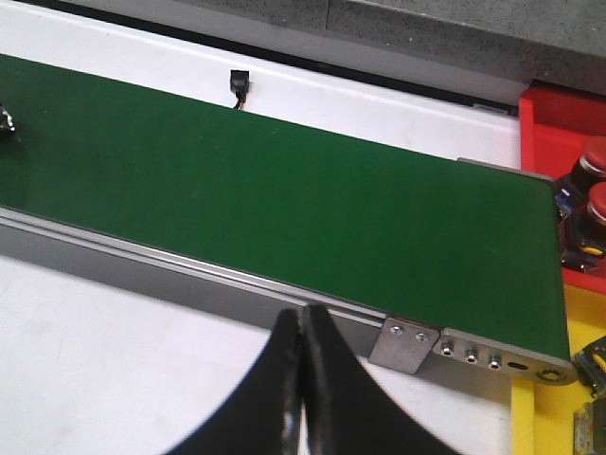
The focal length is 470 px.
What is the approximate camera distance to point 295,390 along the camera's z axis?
0.270ft

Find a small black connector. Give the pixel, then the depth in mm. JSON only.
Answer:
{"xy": [239, 87], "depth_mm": 505}

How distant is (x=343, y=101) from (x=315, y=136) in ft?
0.518

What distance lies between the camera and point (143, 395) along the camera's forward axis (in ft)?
1.026

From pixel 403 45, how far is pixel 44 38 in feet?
1.367

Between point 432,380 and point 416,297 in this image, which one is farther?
point 432,380

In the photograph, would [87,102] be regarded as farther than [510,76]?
No

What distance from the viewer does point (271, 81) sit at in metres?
0.533

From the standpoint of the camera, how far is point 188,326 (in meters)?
0.345

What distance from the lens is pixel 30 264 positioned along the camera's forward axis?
1.210ft

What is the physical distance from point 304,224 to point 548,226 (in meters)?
0.175

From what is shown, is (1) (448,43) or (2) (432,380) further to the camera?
(1) (448,43)

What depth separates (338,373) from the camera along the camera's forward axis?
83 millimetres

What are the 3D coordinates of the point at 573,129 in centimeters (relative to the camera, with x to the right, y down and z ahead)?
(29.4, -9.4, 50.7)

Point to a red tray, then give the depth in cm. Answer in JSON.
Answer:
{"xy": [559, 133], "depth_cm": 50.7}

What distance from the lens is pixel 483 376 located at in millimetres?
335

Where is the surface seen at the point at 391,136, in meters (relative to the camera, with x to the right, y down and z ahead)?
(0.096, -0.084, 0.489)

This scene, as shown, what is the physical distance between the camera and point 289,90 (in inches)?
20.68

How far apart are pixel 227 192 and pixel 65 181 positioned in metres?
0.114

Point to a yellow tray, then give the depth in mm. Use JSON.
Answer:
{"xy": [544, 417], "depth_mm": 318}
